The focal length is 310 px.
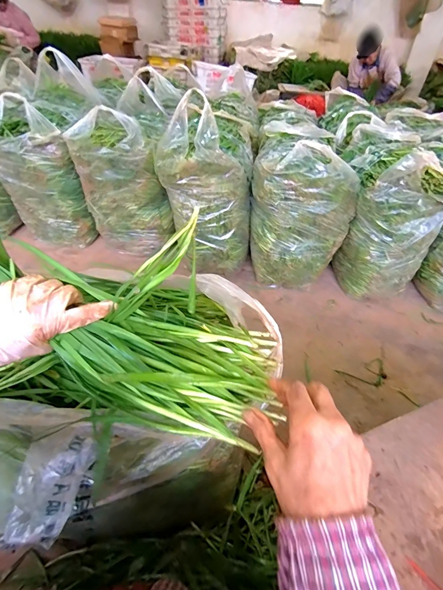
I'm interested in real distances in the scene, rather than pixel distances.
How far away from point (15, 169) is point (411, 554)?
1478 millimetres

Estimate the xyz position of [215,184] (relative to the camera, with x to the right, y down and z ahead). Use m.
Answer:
(-0.020, -0.376, 1.065)

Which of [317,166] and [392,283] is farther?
[392,283]

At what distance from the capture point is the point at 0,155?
3.694 feet

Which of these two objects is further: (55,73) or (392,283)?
(55,73)

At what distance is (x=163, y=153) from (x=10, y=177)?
634mm

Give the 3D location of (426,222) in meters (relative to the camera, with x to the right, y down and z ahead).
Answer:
(0.667, -0.238, 1.021)

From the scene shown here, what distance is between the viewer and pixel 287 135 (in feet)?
4.076

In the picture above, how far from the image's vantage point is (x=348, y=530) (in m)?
0.201

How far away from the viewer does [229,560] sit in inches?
23.15

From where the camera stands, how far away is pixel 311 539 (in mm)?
202

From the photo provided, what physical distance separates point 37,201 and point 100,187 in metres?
0.291

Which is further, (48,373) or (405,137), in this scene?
(405,137)

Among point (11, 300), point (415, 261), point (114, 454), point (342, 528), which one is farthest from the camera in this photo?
point (415, 261)

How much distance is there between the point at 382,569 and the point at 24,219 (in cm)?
157.6

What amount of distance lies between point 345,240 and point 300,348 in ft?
1.495

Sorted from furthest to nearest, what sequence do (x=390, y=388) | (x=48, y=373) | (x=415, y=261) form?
(x=415, y=261) > (x=390, y=388) > (x=48, y=373)

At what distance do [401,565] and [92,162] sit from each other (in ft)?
4.133

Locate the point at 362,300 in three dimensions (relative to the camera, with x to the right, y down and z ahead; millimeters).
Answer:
(556, 21, 1232)

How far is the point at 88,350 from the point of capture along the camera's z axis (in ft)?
1.116

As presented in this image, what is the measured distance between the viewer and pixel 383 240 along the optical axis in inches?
41.87

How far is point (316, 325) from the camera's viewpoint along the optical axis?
1133 mm

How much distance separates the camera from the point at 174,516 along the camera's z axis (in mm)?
598
